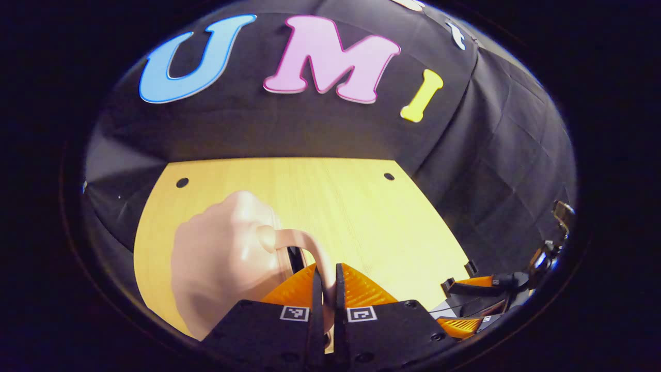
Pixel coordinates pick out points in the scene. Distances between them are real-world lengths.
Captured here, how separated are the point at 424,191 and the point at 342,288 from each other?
2.660ft

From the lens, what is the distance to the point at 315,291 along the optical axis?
0.09 meters

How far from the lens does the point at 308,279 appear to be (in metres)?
0.10

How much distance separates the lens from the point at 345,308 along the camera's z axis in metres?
0.07

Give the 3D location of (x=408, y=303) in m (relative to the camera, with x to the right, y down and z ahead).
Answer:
(0.042, 0.070, 0.060)

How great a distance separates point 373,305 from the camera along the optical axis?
64 mm

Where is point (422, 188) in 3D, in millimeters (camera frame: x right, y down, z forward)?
(467, -2, 739)

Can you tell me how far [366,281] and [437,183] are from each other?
76.9 cm

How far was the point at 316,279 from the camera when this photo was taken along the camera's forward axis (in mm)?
101

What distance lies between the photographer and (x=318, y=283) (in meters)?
0.10

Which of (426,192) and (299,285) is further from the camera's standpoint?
(426,192)

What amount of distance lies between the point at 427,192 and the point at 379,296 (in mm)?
813

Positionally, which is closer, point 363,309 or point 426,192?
point 363,309

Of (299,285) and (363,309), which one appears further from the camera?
(299,285)

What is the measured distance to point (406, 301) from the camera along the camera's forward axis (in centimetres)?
6.2

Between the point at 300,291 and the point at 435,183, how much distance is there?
804 millimetres

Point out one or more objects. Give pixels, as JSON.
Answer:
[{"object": "pink suitcase lid", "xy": [222, 258]}]

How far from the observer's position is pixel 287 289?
8.8 centimetres
